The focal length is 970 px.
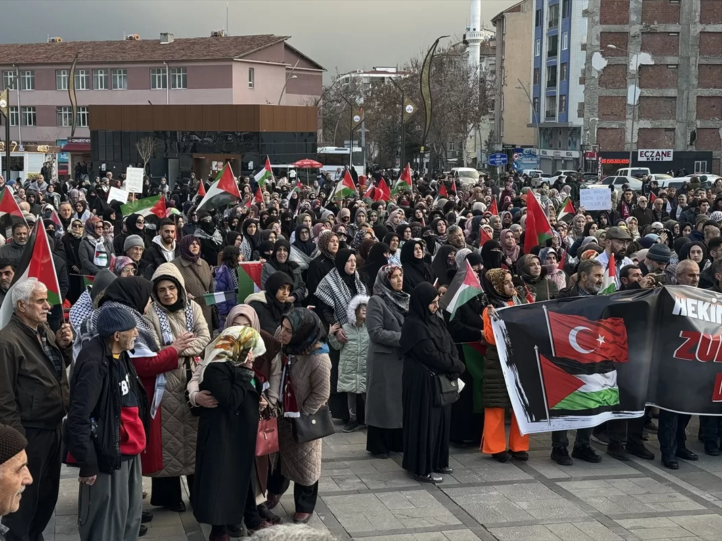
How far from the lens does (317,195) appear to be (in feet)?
89.2

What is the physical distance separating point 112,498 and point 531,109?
75465 millimetres

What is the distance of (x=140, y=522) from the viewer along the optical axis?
592cm

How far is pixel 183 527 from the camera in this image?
6648mm

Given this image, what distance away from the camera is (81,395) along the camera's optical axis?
534 centimetres

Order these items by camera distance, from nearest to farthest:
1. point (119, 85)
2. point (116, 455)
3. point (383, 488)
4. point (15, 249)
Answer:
1. point (116, 455)
2. point (383, 488)
3. point (15, 249)
4. point (119, 85)

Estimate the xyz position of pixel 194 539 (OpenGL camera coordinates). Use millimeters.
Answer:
(-1100, -1778, -6423)

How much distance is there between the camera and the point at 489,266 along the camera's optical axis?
35.0ft

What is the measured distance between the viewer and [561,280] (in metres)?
11.0

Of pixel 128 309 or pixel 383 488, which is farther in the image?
pixel 383 488

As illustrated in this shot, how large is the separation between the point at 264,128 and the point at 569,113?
2177 cm

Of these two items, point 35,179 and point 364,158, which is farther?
point 364,158

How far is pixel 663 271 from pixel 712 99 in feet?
188

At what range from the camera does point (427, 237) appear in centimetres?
1388

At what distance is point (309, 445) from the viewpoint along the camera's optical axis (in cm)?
670

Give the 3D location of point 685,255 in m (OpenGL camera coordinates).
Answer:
(3.90, 0.17, -11.74)

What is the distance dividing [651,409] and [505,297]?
227 cm

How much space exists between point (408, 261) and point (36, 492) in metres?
5.66

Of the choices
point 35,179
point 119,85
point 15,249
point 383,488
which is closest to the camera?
point 383,488

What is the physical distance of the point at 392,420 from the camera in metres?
8.32

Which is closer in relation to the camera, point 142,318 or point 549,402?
point 142,318

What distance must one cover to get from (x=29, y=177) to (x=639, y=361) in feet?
107

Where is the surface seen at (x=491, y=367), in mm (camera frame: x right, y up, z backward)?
(1112, -827, -8301)
